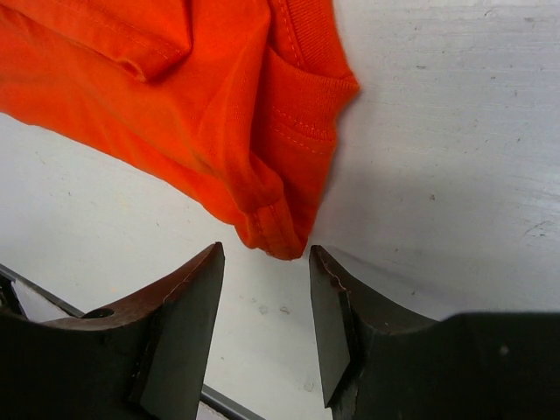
Measured from the camera, the closer of the spot at pixel (344,31) and the spot at pixel (164,94) is the spot at pixel (344,31).
Judging by eye, the spot at pixel (455,49) is 10 cm from the camera.
From the camera's viewpoint, the closer of the spot at pixel (93,239) and the spot at pixel (479,162) is the spot at pixel (479,162).
Seen from the camera, the spot at pixel (4,95) lies at a depth of 23 cm.
In this image, the depth of the spot at pixel (500,207) is roughly 12 cm.
